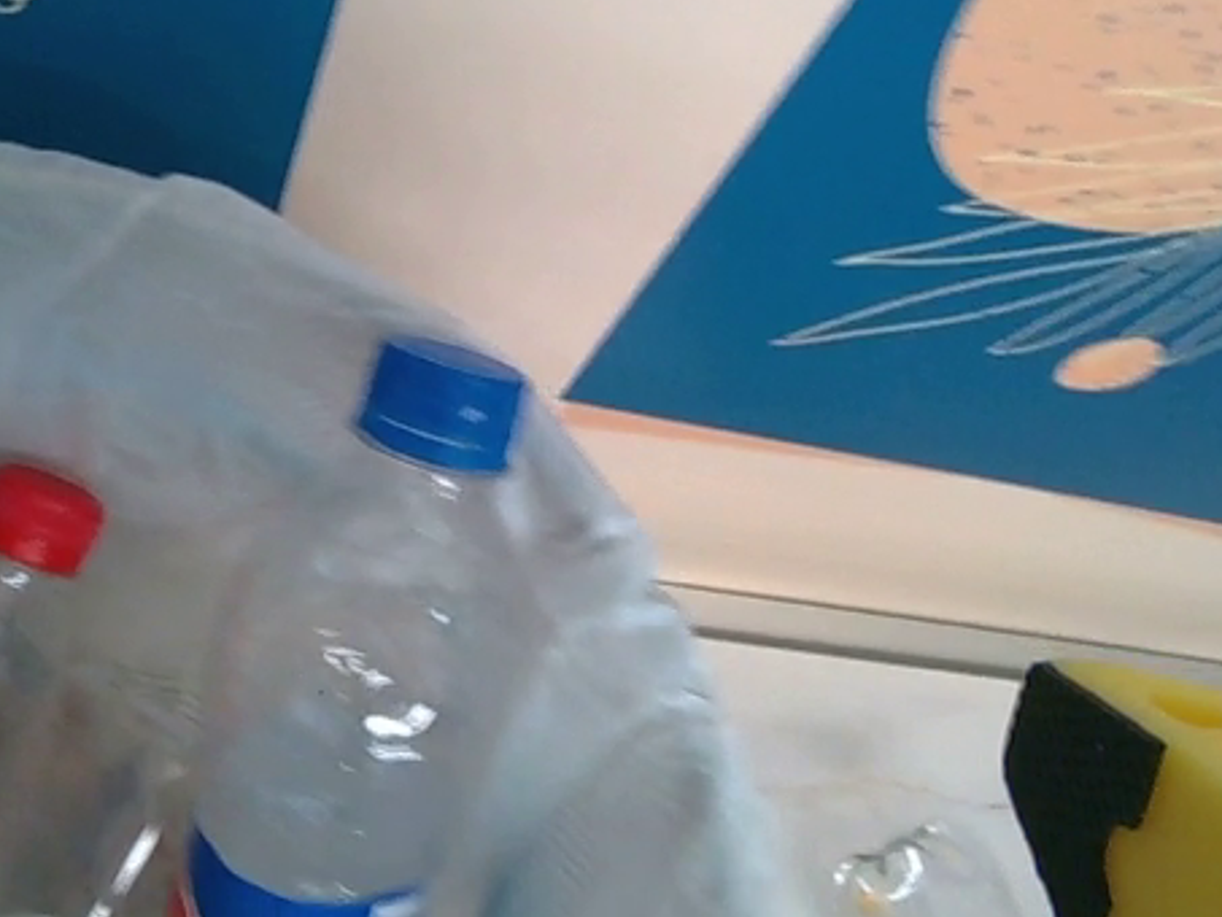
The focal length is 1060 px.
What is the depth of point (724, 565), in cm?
53.9
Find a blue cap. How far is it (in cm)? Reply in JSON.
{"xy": [443, 403], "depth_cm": 19.1}
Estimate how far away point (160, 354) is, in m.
0.237
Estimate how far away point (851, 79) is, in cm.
29.0
